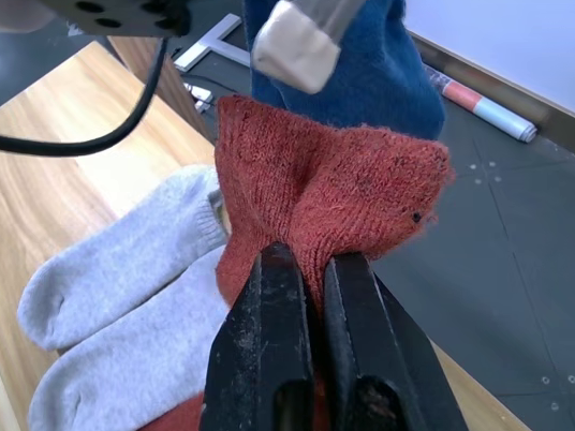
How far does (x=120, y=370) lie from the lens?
27.1 cm

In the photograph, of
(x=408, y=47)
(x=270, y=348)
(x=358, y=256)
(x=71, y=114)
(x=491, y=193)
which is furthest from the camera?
(x=491, y=193)

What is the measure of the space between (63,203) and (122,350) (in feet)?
0.552

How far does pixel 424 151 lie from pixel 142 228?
285 millimetres

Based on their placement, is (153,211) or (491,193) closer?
(153,211)

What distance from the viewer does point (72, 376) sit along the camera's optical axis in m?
0.274

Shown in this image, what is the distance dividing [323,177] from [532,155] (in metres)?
1.032

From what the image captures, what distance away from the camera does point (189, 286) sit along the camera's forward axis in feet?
0.961

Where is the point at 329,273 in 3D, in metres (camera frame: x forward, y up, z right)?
(0.082, -0.011, 0.008)

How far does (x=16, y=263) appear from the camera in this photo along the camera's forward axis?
350 millimetres

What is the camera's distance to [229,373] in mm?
63

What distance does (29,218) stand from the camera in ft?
1.227

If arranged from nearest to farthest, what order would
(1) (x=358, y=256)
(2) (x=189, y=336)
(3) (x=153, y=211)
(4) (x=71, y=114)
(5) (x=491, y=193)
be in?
1. (1) (x=358, y=256)
2. (2) (x=189, y=336)
3. (3) (x=153, y=211)
4. (4) (x=71, y=114)
5. (5) (x=491, y=193)

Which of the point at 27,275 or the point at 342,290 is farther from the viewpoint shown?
the point at 27,275

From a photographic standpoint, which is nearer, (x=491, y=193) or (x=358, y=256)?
(x=358, y=256)

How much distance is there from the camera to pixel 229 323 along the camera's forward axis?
0.073m

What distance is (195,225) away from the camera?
0.310 m

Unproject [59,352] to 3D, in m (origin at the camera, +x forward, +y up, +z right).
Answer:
(0.299, -0.100, -0.166)

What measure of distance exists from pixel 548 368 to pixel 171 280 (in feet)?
2.507

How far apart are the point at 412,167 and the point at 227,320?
0.152ft

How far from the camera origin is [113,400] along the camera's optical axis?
0.850ft

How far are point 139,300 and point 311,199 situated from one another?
0.794ft

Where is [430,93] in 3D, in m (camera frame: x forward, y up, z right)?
(0.176, 0.051, 0.060)
